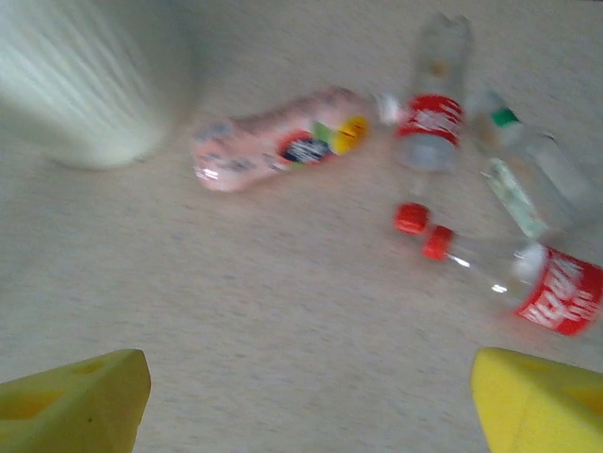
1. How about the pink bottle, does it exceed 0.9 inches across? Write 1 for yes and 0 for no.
1
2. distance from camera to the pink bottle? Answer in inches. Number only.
13.7
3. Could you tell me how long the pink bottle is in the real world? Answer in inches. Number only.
7.4
